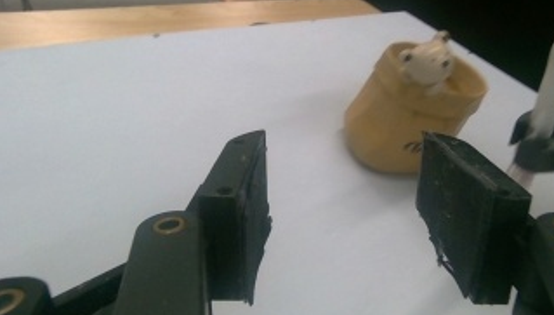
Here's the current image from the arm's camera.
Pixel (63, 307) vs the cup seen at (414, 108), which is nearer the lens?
pixel (63, 307)
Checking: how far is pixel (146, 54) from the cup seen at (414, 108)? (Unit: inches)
9.0 inches
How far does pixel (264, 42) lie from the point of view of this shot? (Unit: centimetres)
40.1 centimetres
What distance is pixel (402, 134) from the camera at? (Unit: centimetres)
25.3 centimetres
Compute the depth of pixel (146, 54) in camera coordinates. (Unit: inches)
13.1 inches
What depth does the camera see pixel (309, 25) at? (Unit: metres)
0.465 metres
